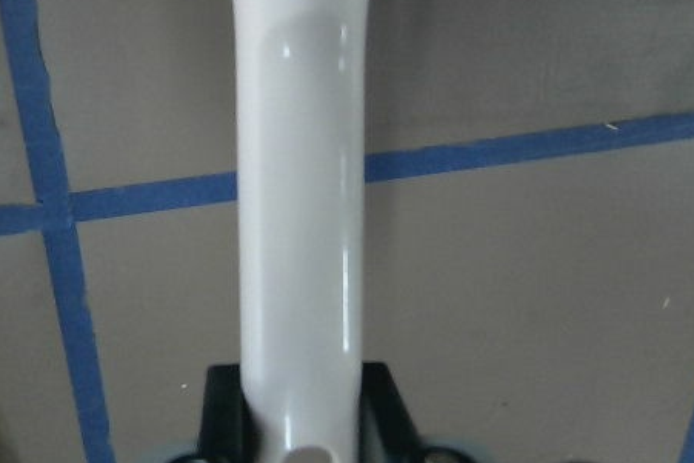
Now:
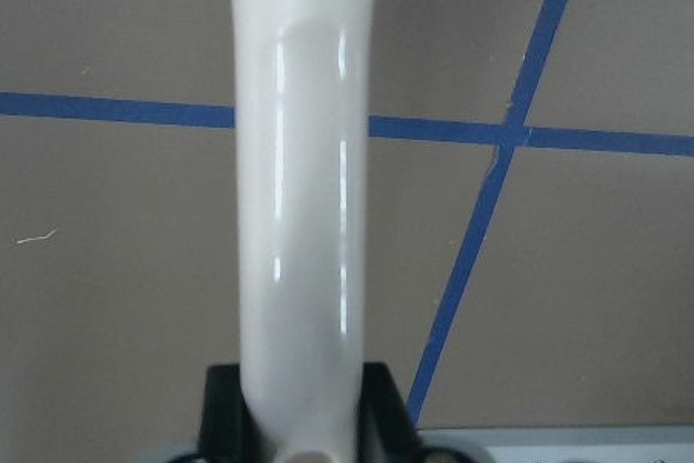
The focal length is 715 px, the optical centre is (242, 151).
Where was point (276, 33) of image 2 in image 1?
moved
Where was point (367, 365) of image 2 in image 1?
on the gripper
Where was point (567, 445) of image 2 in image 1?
out of view
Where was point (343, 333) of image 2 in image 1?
moved
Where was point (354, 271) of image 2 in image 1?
moved
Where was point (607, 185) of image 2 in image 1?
out of view
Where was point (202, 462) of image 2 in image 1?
on the gripper
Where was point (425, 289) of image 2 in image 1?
out of view
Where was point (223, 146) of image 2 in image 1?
out of view
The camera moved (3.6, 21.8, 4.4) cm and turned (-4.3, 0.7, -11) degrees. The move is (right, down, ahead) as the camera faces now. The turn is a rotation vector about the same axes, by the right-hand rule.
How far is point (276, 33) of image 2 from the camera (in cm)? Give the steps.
Same point in image 1: it moved, so can't triangulate
Depth ≈ 11.0 cm
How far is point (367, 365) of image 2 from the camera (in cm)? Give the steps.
Same point in image 1: it moves with the camera, so can't triangulate
Depth ≈ 15.7 cm
